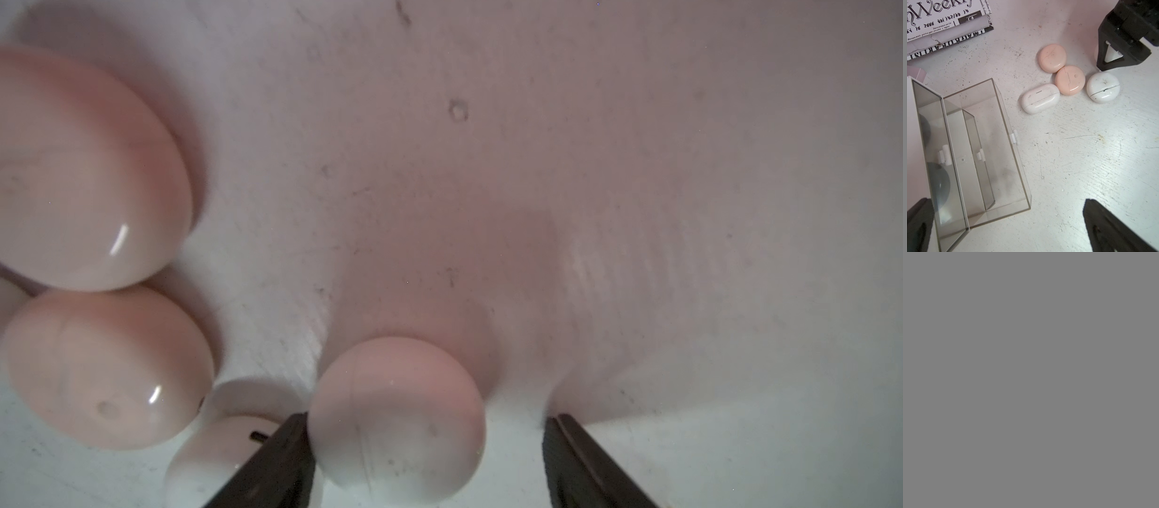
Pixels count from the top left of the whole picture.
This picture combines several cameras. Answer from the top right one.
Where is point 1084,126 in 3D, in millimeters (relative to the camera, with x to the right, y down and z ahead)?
(85, 1, 261)

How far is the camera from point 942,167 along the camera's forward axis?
0.133 meters

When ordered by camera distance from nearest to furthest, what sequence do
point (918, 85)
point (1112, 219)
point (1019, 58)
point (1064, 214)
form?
point (1112, 219), point (918, 85), point (1064, 214), point (1019, 58)

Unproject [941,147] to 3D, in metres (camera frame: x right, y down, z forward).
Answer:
(-0.095, 0.021, 0.139)

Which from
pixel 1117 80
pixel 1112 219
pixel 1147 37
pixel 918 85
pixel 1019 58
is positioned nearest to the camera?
pixel 1112 219

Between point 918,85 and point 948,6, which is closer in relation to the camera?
point 918,85

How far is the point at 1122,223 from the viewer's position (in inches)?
2.91

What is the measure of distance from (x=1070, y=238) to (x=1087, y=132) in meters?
0.157

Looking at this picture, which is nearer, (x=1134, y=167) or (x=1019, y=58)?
(x=1134, y=167)

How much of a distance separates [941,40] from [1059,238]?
391 mm

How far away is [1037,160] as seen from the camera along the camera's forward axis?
0.252 m

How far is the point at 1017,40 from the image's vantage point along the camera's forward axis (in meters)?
0.294

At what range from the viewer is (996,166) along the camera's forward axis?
9.93 inches

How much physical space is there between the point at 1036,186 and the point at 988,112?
151 mm

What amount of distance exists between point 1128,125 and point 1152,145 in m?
0.043

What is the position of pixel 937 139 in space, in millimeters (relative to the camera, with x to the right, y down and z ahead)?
(-98, 13, 137)

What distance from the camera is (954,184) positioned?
0.144 metres

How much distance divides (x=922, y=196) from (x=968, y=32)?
29.2 centimetres

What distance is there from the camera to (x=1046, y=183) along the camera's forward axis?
24.6cm

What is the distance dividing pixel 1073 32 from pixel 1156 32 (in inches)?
5.90

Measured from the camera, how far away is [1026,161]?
9.98 inches

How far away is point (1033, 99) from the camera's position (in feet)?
0.817

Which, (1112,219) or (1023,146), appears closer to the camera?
(1112,219)
